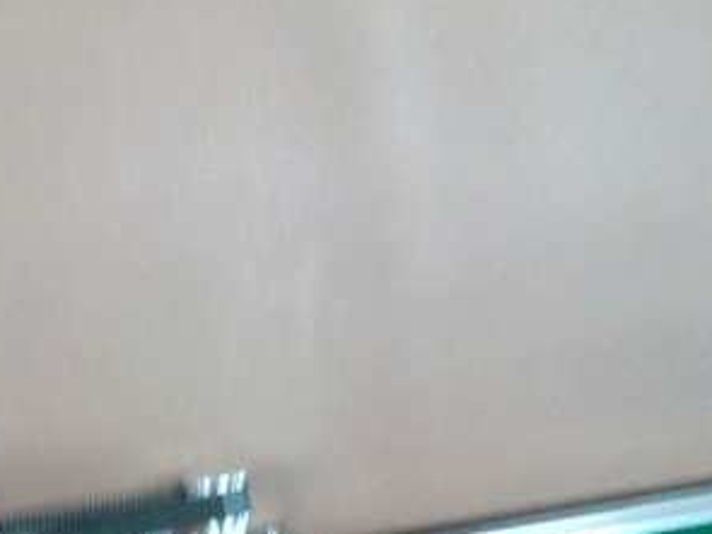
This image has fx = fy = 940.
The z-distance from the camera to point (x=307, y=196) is 331 millimetres.
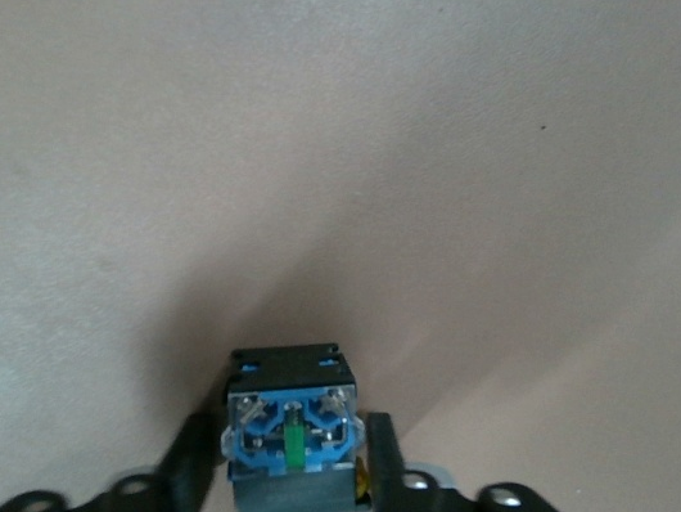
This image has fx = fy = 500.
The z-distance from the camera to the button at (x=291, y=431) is 123 millimetres.
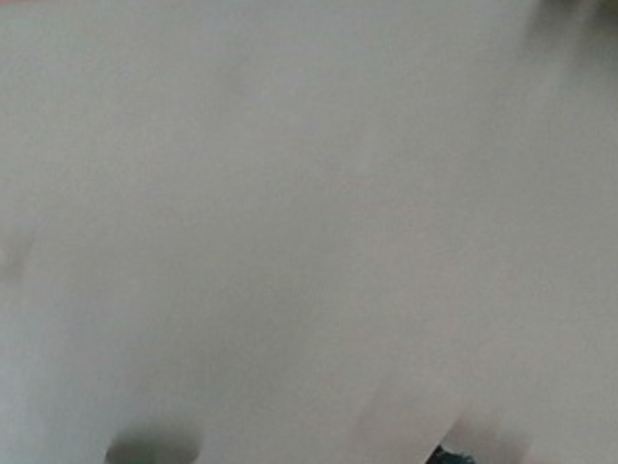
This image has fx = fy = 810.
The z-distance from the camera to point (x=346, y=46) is 318 millimetres.
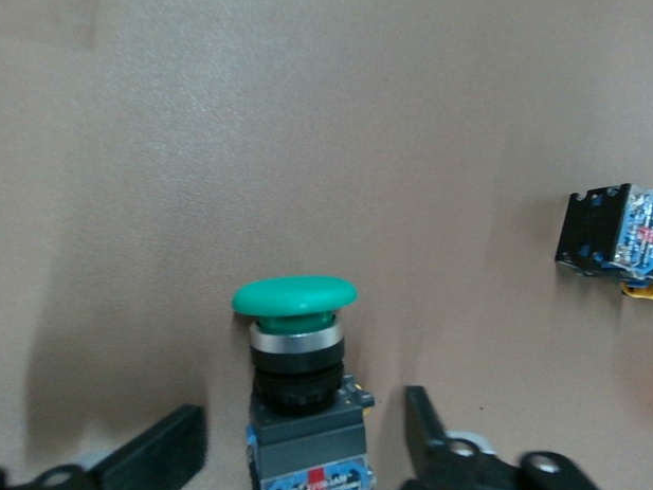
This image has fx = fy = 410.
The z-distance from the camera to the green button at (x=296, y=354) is 118 millimetres.
